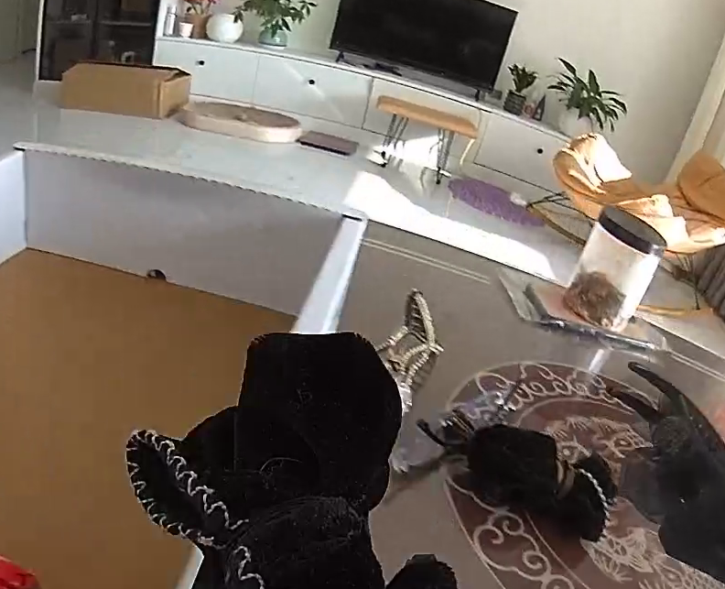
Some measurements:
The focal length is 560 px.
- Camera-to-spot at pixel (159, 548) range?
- 25.5 centimeters.
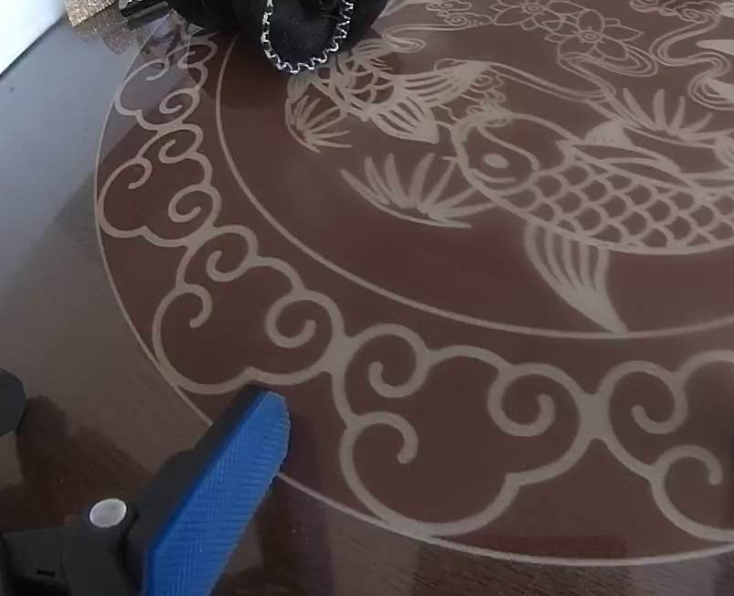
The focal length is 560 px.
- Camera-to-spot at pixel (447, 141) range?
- 15.7 centimeters.
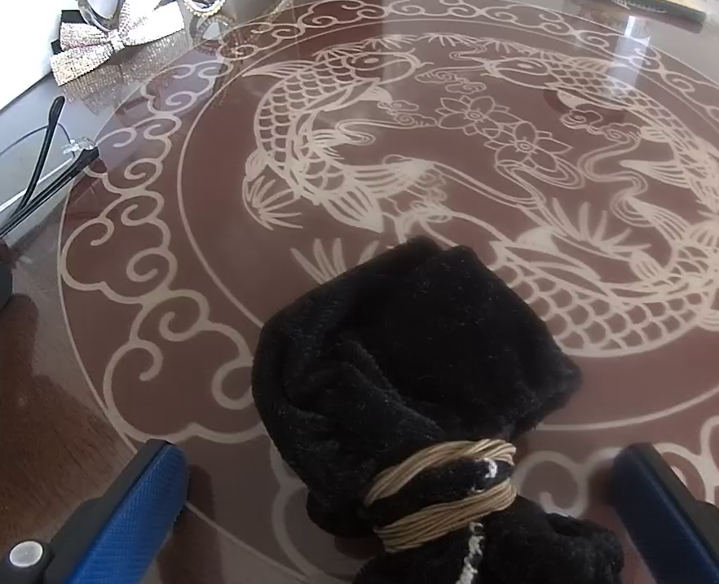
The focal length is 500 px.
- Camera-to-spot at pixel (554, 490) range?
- 10.6 centimeters.
